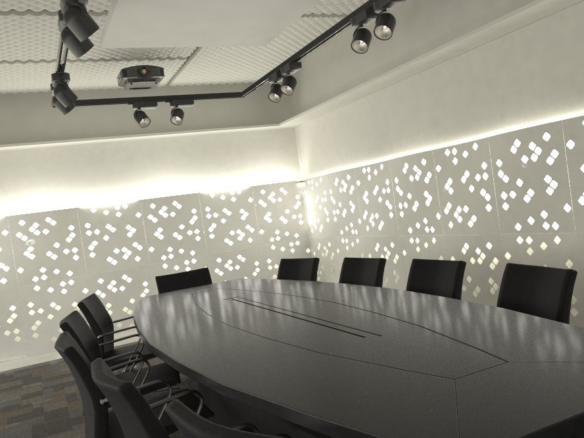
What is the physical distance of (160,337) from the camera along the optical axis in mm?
2540

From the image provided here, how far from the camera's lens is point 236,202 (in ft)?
20.5

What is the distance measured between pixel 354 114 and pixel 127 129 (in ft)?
7.54

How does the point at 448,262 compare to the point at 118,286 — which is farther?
the point at 118,286

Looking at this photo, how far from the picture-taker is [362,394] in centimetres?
143

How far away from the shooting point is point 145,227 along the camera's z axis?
19.2ft

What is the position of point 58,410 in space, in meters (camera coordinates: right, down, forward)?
(-1.57, 1.29, 3.95)

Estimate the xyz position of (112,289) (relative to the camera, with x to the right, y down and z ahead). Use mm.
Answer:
(-1790, 705, 5848)

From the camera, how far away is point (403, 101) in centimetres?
475

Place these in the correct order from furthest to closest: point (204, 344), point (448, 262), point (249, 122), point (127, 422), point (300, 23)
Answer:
1. point (249, 122)
2. point (300, 23)
3. point (448, 262)
4. point (204, 344)
5. point (127, 422)

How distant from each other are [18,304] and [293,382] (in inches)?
178

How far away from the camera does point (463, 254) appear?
13.8 ft

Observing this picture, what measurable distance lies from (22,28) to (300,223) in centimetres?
368

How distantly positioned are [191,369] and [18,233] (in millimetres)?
4244

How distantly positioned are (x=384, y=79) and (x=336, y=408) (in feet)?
11.9

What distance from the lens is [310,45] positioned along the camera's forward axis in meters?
3.54

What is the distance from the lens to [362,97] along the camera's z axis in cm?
526

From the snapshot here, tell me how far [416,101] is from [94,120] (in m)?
3.19

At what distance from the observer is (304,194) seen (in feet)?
21.5

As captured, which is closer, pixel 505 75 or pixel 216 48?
pixel 505 75

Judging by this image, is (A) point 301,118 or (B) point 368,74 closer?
(B) point 368,74

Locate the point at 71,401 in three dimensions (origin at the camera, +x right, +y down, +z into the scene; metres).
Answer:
(-1.54, 1.28, 4.11)

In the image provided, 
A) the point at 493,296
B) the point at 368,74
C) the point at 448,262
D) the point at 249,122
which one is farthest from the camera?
the point at 249,122
